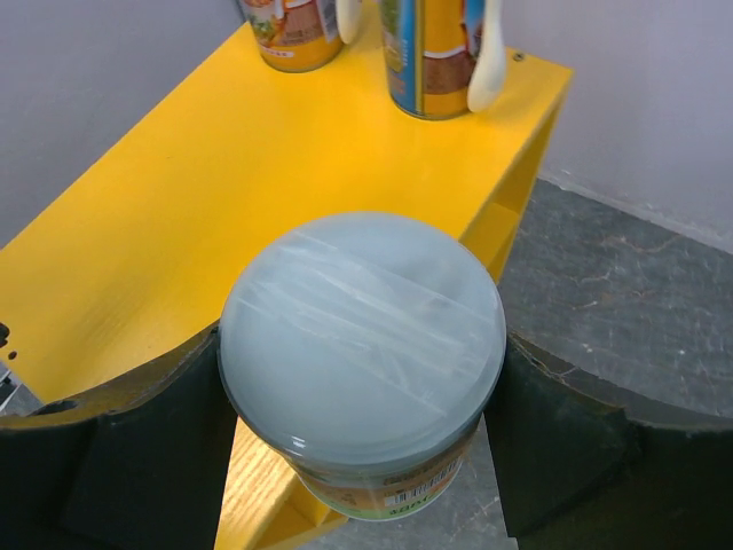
Looking at this photo, what's the depth of the point at (183, 453)? A rough figure will do. 9 cm
How far does the point at (180, 371) lie from the point of view of this shot? A rough figure will do. 9 cm
I'm wondering how far the point at (49, 308) is from the point at (323, 395). A rough figure will do. 23 cm
Tell me the distance from the viewpoint to the point at (613, 36). A rough figure will do. 45 cm
dist the point at (613, 36) to the point at (183, 453)? A rough figure will do. 54 cm
What is the depth value of the point at (323, 395)? A rough figure will do. 10 cm
How far is the point at (49, 308) from me, looking through this camera? A rough figure will do. 26 cm
At what distance from the camera does the point at (693, 55) appear? A rough figure will do. 43 cm
